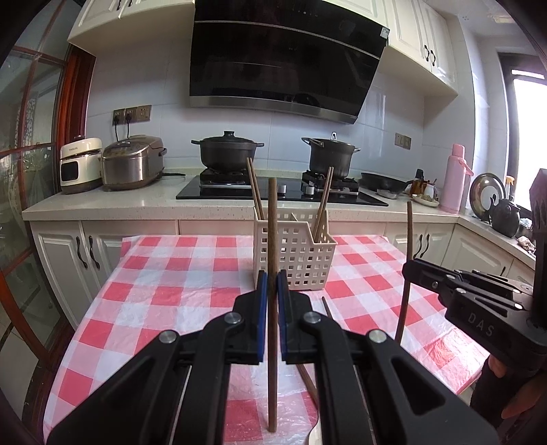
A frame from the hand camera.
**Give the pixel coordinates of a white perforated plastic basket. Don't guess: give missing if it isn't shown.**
x=297, y=253

